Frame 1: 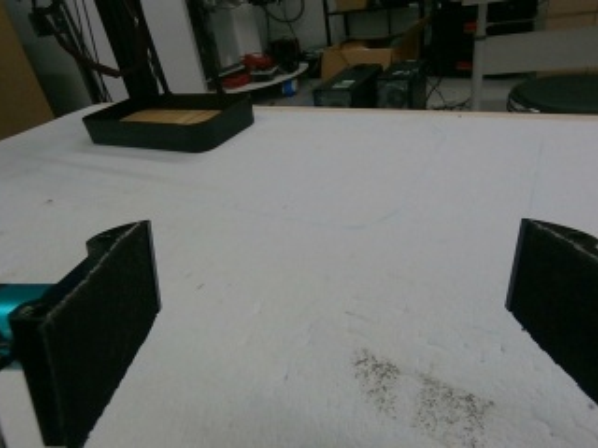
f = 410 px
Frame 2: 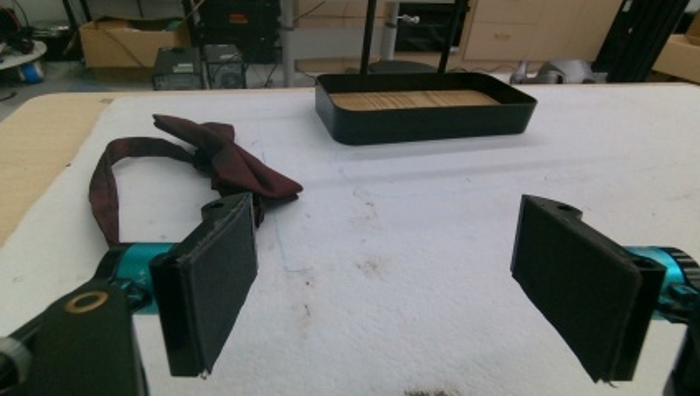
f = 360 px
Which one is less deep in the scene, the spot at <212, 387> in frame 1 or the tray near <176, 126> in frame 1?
the spot at <212, 387> in frame 1
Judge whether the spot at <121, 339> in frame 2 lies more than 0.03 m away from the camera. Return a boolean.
true
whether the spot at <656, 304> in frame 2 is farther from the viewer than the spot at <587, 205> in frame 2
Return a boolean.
false
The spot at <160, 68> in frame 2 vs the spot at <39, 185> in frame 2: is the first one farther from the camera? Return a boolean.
true
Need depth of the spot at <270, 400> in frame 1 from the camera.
around 0.159 m
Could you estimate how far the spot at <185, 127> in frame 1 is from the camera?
around 0.392 m
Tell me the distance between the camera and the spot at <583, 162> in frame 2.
around 0.306 m
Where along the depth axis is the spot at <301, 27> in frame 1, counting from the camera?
around 3.074 m
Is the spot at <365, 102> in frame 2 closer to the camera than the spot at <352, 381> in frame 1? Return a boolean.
false
